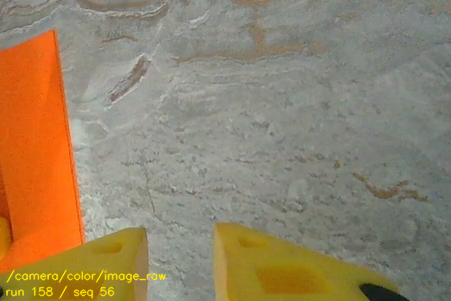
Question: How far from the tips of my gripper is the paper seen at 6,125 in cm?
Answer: 13.0 centimeters.

